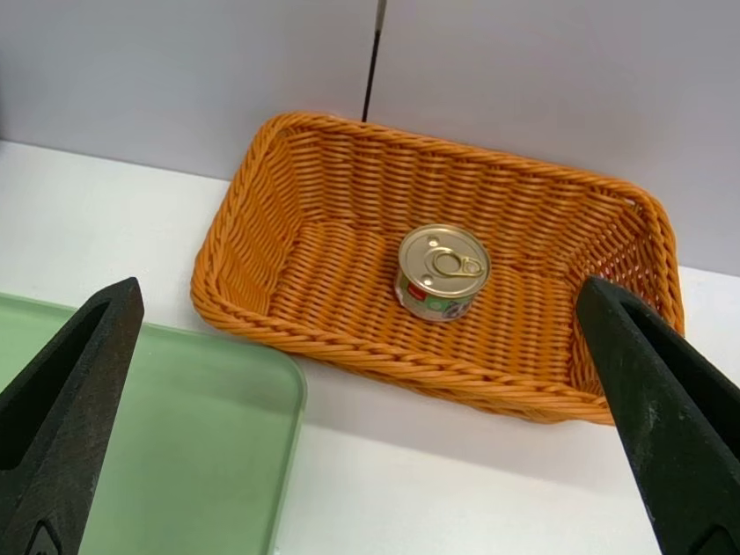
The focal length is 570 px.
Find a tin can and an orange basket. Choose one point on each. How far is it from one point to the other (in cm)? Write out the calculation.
Tin can: pixel (443, 270), depth ≈ 41.0 cm
Orange basket: pixel (304, 265), depth ≈ 45.0 cm
Offset across the image ≈ 10.0 cm
Depth offset = 45.0 - 41.0 = 4.0 cm
Distance = √(offset across the image² + depth offset²) = √(10.0² + 4.0²) = 10.8 cm
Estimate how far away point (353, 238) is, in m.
0.47
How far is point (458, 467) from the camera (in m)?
0.38
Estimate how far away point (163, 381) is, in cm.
39.9
